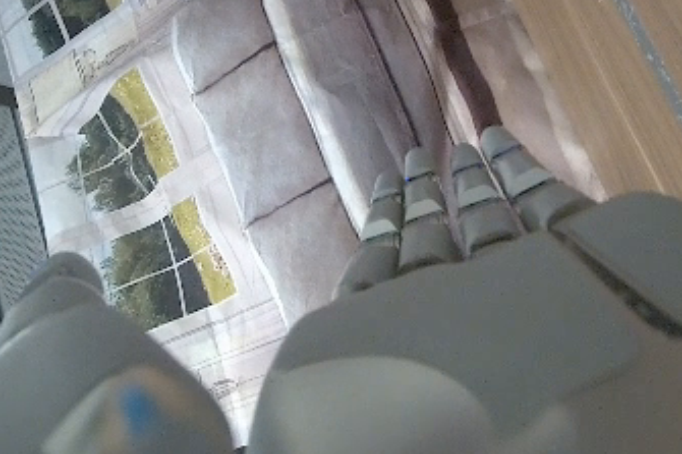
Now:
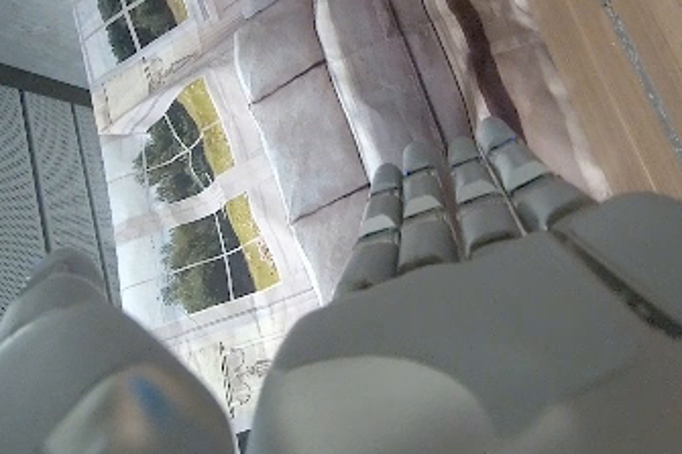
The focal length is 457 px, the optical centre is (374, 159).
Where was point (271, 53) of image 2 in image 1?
[214, 37]
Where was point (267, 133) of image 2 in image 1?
[214, 127]
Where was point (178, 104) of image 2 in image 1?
[111, 100]
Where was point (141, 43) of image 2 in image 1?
[70, 33]
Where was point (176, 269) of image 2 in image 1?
[119, 286]
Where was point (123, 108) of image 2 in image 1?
[52, 107]
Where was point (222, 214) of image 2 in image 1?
[170, 221]
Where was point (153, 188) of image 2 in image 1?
[90, 196]
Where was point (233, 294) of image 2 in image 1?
[185, 309]
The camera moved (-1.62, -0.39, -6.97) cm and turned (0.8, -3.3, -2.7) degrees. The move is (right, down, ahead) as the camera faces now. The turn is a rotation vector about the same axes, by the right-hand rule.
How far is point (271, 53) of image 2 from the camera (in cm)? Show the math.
In image 1: (214, 37)
Lens distortion: small, but non-square pixels can throw off triangulation
Estimated depth ~ 71.3 cm
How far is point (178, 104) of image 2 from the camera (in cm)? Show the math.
In image 1: (111, 100)
Lens distortion: small
Without the rotation = (111, 100) rotated by (-0.8, 3.3, 2.7) degrees = (148, 97)
Disparity in x = 148 - 178 = -30 px
Pixels from centre = 148 - 374 = -226 px
Depth = (focal length * move right - pixels from centre * move ahead) / disparity = (457 * (-1.62) - (-226) * (-6.97)) / (-30) = (-740.34 - 1575.22) / (-30) = -2315.56 / (-30) = 77.2 cm
